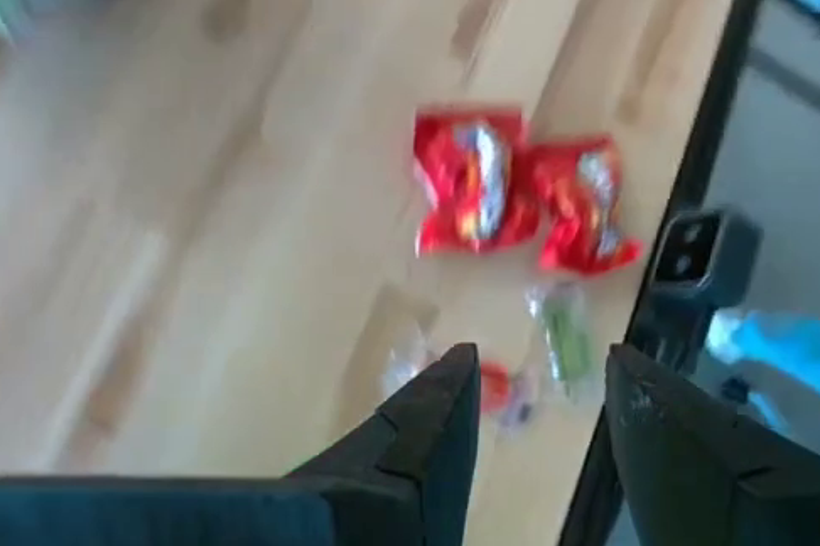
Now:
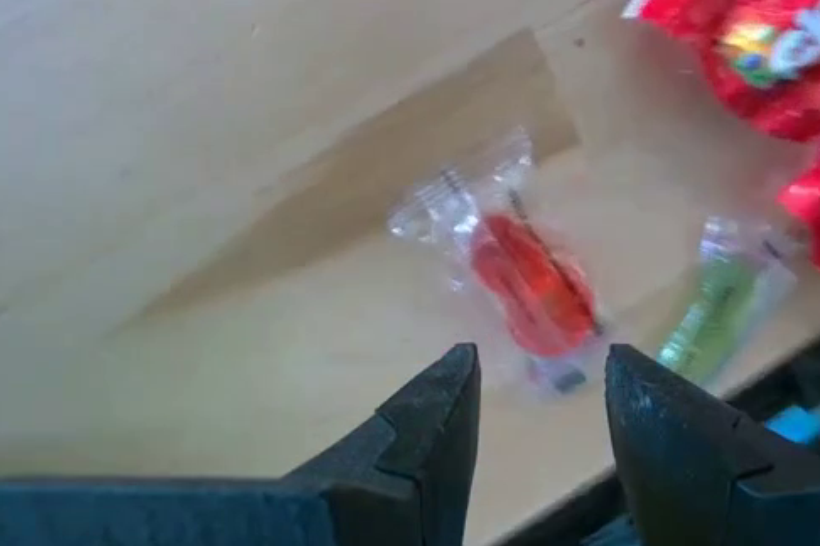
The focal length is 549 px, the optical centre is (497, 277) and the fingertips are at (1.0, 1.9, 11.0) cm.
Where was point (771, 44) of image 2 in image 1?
[478, 219]
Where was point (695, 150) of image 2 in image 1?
[493, 274]
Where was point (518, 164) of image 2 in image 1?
[419, 335]
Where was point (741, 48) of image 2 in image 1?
[468, 230]
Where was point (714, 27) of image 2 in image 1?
[454, 231]
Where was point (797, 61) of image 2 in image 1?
[493, 218]
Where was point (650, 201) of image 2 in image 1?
[491, 309]
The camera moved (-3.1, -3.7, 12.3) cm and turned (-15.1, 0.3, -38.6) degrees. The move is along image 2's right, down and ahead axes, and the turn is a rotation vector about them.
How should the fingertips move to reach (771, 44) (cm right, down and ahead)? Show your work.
Same point in image 1: (478, 219)
Lens distortion: small
With the camera's turn undone = (478, 219) rotated by (15.1, -0.3, 38.6) degrees = (566, 76)
Parallax in x = 566 - 771 = -205 px
Pixels from centre = 566 - 497 = 69 px
Depth = (focal length * move right - pixels from centre * move ahead) / parallax = (549 * (-3.1) - 69 * 12.3) / (-205) = (-1701.9 - 848.7) / (-205) = -2550.6 / (-205) = 12.4 cm
Right of the camera = (x - centre x) * depth / focal length = (771 - 497) * 12.4 / 549 = 6.2 cm
Down from the camera = (y - centre y) * depth / focal length = (44 - 277) * 12.4 / 549 = -5.3 cm
From the fingertips = (right, down, depth) - fingertips = (6.2, -5.3, 12.4) - (1.0, 1.9, 11.0) = (5.2, -7.2, 1.4) cm
Would closing now pinch that exact spot? no
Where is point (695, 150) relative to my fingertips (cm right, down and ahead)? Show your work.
Same point in image 1: (493, 274)
Lens distortion: small
With the camera's turn undone = (493, 274) rotated by (15.1, -0.3, 38.6) degrees = (541, 134)
Parallax in x = 541 - 695 = -154 px
Pixels from centre = 541 - 497 = 44 px
Depth = (focal length * move right - pixels from centre * move ahead) / parallax = (549 * (-3.1) - 44 * 12.3) / (-154) = (-1701.9 - 541.2) / (-154) = -2243.1 / (-154) = 14.6 cm
Right of the camera = (x - centre x) * depth / focal length = (695 - 497) * 14.6 / 549 = 5.3 cm
Down from the camera = (y - centre y) * depth / focal length = (150 - 277) * 14.6 / 549 = -3.4 cm
From the fingertips = (right, down, depth) - fingertips = (5.3, -3.4, 14.6) - (1.0, 1.9, 11.0) = (4.3, -5.3, 3.6) cm
Would closing now pinch that exact spot? no
